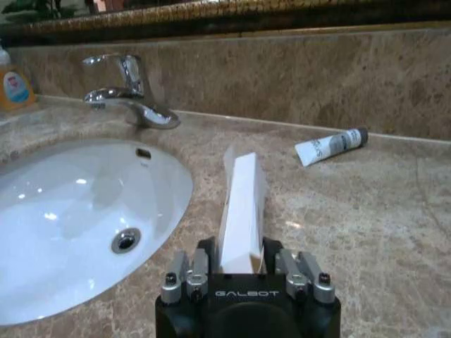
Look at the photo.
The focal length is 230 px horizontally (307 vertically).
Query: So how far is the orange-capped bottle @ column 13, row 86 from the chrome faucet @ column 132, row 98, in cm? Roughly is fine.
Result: Around 55 centimeters
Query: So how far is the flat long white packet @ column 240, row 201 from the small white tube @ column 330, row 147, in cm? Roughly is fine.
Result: Around 19 centimeters
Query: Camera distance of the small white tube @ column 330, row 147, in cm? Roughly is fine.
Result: Around 35 centimeters
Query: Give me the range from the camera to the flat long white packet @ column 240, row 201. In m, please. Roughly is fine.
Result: Around 0.23 meters
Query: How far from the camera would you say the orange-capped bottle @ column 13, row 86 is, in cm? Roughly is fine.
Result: Around 72 centimeters
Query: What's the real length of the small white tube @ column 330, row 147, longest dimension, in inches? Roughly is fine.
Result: Around 5 inches
